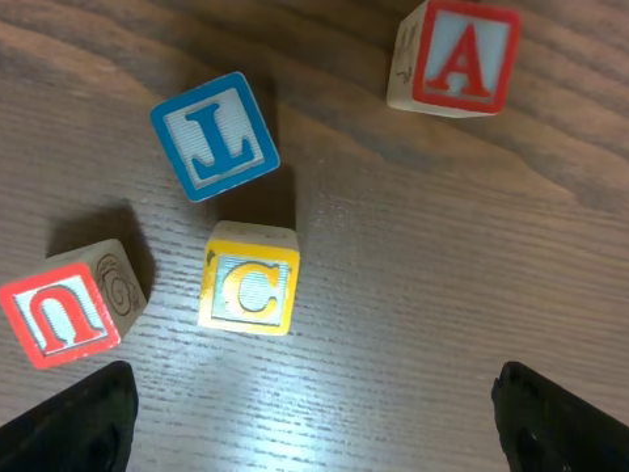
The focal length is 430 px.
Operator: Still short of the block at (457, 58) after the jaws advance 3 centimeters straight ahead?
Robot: yes
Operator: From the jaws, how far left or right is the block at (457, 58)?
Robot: right: 44 millimeters
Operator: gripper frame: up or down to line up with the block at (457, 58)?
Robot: up
